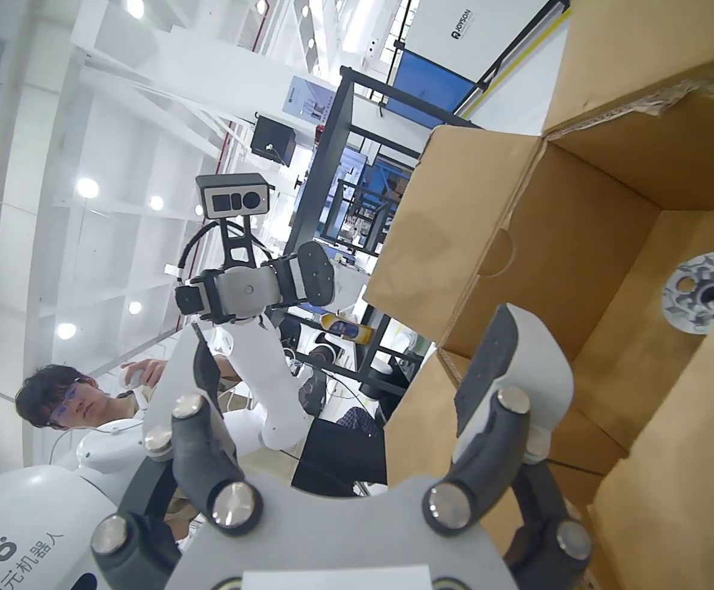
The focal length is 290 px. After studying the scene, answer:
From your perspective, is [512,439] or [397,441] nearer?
[512,439]

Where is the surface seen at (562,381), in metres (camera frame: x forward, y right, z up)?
(0.073, 0.053, -0.023)

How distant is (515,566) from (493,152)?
12.07 inches

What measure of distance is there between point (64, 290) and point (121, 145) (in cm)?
208.8

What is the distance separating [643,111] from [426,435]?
0.931ft

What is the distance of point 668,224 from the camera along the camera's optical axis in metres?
0.259

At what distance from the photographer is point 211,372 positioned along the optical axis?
0.324 ft

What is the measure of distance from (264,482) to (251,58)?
4237 millimetres

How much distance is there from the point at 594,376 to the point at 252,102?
4.029m

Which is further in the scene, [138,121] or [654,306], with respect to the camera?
[138,121]

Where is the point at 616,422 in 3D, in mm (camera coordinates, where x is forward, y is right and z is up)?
(251, 238, -118)

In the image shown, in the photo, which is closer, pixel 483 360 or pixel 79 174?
pixel 483 360

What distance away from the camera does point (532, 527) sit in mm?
68

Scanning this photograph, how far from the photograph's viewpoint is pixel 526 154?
0.253 m

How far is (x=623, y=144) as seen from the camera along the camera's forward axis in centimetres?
20.5

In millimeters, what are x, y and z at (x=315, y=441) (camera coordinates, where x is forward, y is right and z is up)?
(890, -128, -453)

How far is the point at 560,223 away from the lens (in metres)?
0.267

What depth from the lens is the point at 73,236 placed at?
3.545m

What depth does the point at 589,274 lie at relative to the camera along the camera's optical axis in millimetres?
285

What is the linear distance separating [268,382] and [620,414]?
466 mm

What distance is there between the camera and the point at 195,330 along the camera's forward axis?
107 mm

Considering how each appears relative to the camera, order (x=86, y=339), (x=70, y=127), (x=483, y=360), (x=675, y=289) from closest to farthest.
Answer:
(x=483, y=360), (x=675, y=289), (x=70, y=127), (x=86, y=339)

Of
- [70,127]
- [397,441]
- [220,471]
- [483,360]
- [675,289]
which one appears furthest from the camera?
[70,127]
